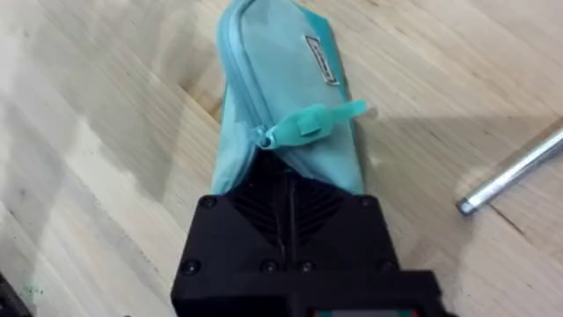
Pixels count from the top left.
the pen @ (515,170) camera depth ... 8 inches
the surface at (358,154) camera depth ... 9 inches
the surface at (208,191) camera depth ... 11 inches
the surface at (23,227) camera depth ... 13 inches
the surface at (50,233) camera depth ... 13 inches
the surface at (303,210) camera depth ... 6 inches
